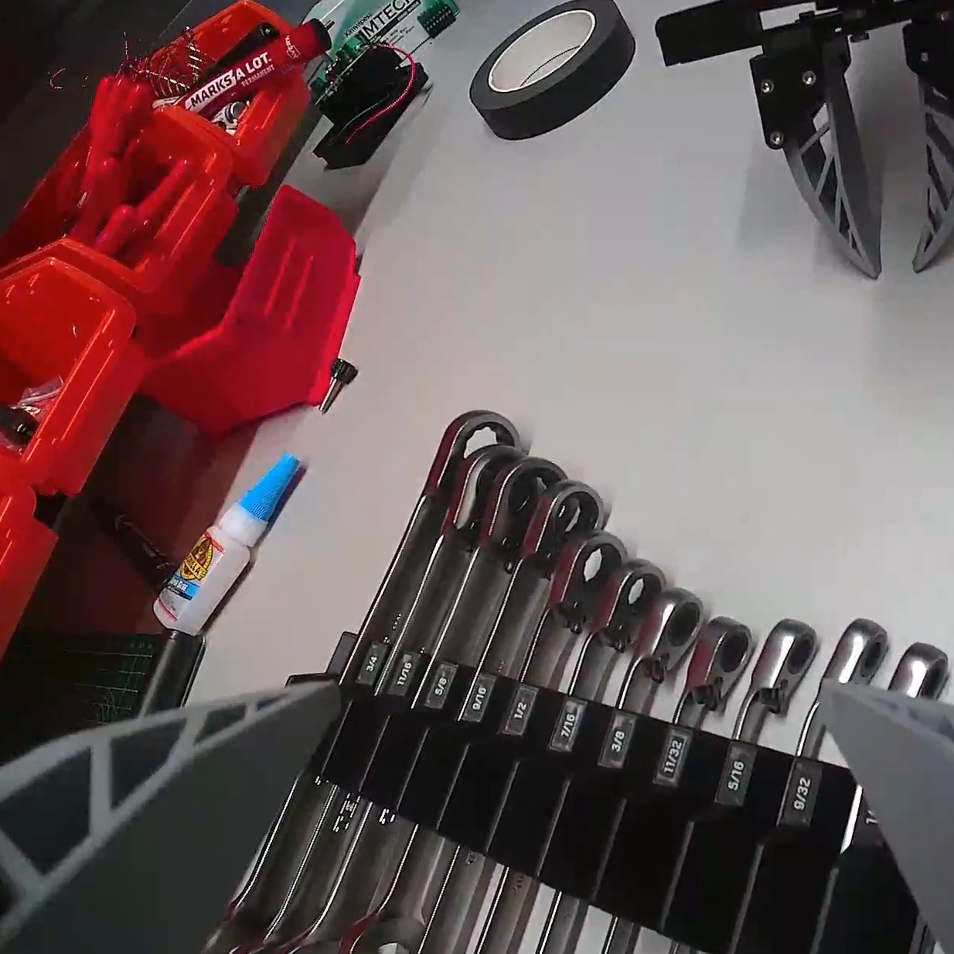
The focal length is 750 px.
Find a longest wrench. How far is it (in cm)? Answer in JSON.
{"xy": [291, 847], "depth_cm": 26.3}
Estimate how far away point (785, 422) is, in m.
0.27
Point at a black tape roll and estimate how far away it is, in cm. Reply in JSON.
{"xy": [559, 64], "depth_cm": 44.3}
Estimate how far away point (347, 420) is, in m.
0.41
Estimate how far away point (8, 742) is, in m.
0.43
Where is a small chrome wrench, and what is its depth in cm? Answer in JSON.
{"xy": [923, 666], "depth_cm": 20.0}
